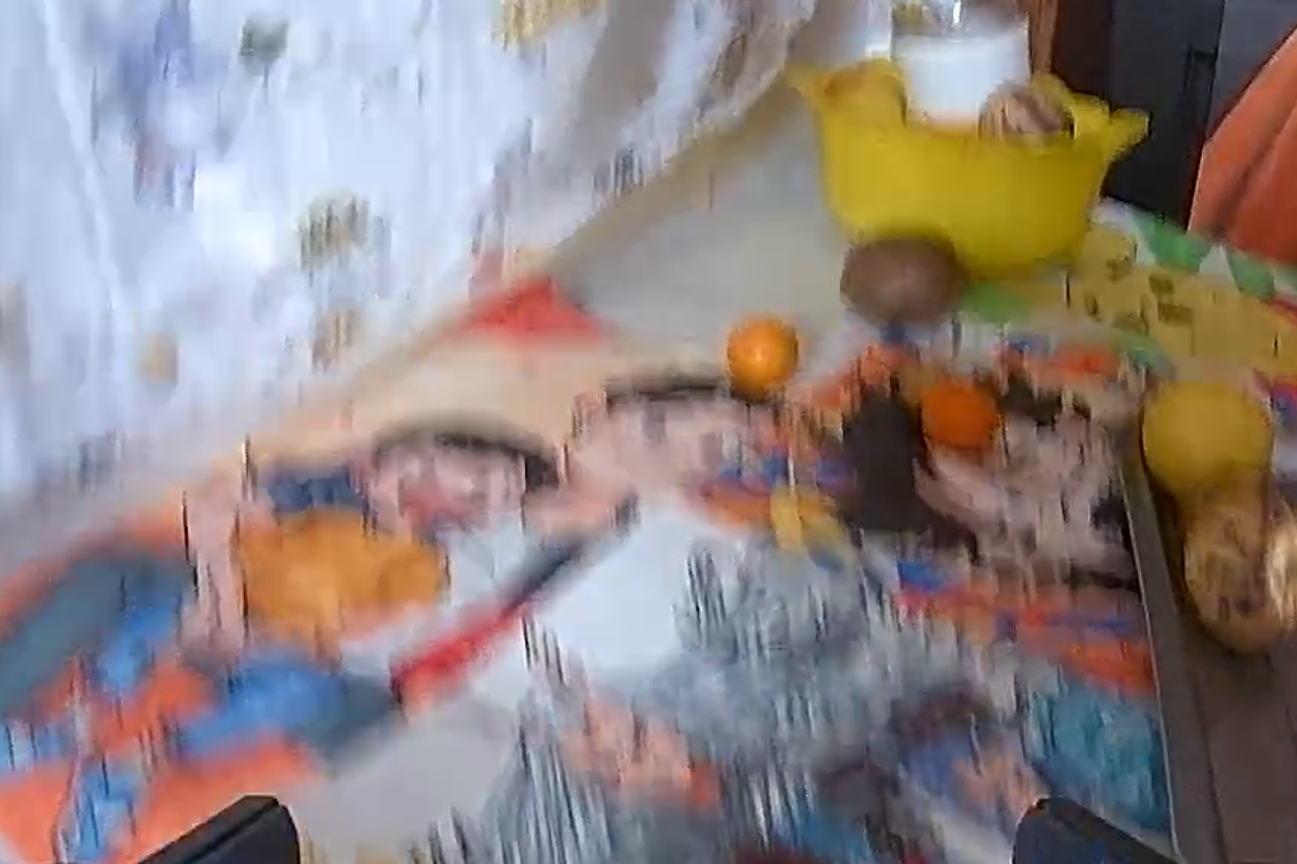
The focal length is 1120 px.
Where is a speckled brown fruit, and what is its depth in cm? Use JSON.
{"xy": [893, 280], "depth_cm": 55.4}
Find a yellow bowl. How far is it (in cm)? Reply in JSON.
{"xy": [1011, 206], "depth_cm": 58.7}
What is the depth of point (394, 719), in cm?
31.5
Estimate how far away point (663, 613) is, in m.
0.355
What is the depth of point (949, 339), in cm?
56.1
